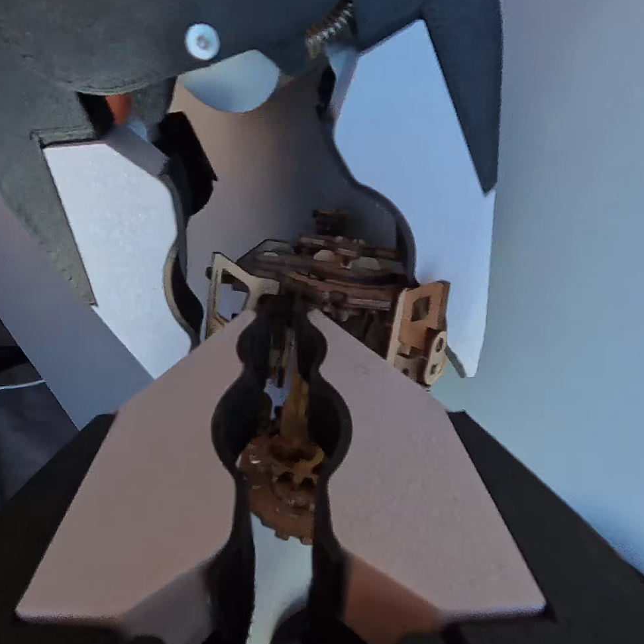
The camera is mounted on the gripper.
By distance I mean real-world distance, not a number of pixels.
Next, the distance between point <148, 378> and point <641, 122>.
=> 21.1 centimeters
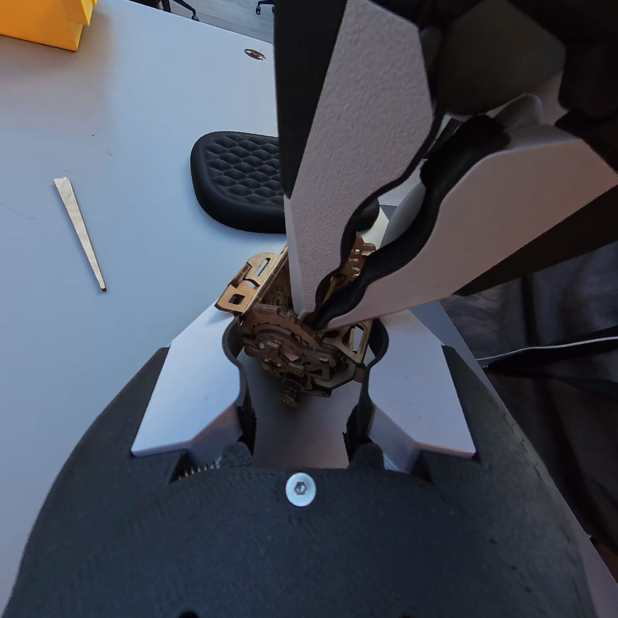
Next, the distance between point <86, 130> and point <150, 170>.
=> 6.7 centimeters
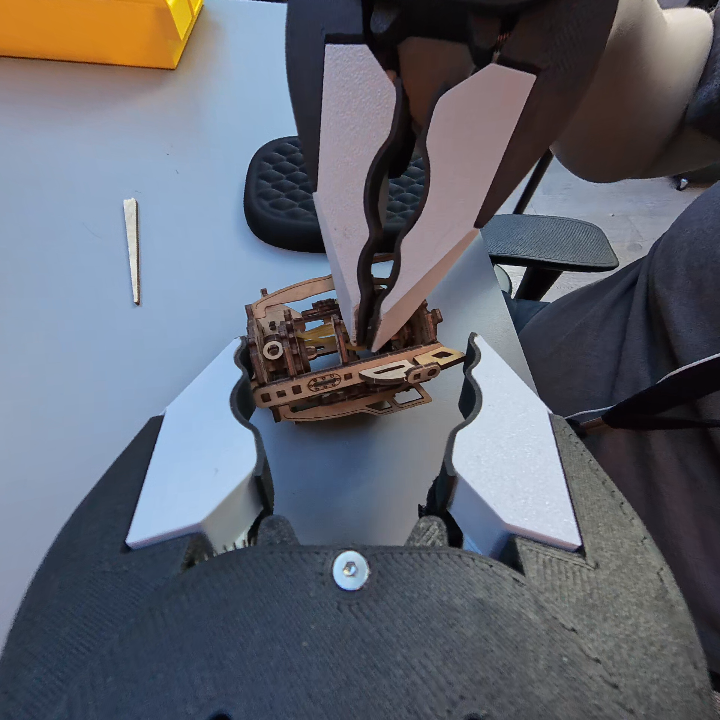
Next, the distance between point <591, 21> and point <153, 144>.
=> 33.6 centimeters
